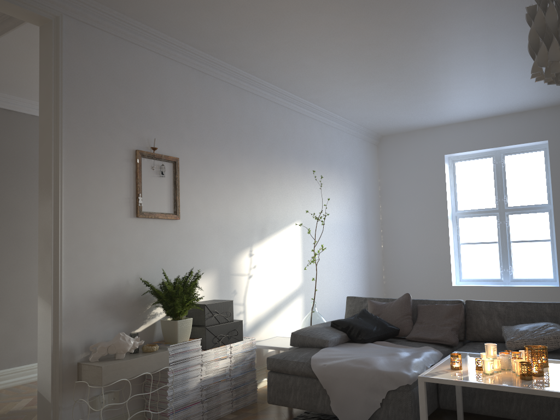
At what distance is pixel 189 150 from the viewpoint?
379cm

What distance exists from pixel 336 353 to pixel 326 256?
2.12 meters

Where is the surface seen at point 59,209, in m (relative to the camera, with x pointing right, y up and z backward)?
(-1.30, 0.05, -2.85)

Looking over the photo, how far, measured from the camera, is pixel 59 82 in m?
2.91

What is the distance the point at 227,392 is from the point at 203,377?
29 centimetres

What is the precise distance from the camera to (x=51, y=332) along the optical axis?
2.78 metres

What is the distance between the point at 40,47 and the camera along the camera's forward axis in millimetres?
2984

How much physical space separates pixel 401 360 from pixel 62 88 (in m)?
2.75

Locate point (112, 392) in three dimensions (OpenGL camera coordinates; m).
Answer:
(-1.05, -1.10, -3.03)

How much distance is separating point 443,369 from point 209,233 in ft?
6.75

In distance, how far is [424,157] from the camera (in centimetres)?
653

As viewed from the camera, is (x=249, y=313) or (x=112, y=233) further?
(x=249, y=313)

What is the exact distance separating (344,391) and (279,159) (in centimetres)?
245

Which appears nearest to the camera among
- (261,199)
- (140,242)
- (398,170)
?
(140,242)

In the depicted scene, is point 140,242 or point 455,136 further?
point 455,136

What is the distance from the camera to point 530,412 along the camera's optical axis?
294 cm

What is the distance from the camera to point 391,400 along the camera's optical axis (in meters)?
2.96

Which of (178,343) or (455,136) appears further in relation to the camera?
(455,136)

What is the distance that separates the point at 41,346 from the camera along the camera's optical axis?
2.83 meters

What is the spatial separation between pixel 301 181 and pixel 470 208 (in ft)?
8.62

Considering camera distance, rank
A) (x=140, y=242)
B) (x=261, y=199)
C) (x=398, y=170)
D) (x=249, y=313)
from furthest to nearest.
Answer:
(x=398, y=170) > (x=261, y=199) > (x=249, y=313) > (x=140, y=242)

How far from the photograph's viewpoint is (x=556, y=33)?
168 centimetres

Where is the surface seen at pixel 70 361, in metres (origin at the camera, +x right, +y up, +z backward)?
(-1.23, -0.84, -2.85)
